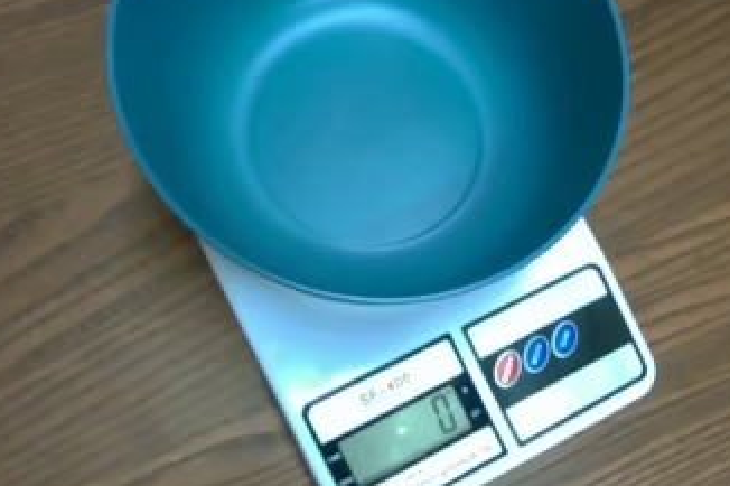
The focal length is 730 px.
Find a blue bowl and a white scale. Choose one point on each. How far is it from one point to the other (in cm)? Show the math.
Blue bowl: pixel (372, 77), depth ≈ 29.7 cm
White scale: pixel (431, 390), depth ≈ 29.8 cm
Difference in the image plane ≈ 13.0 cm
Depth difference = 29.8 − 29.7 = 0.1 cm
Straight-line distance = √(difference in the image plane² + depth difference²) = √(13.0² + 0.1²) = 13.0 cm
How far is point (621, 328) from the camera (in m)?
0.317
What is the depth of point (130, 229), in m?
0.310
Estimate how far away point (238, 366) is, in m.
0.306
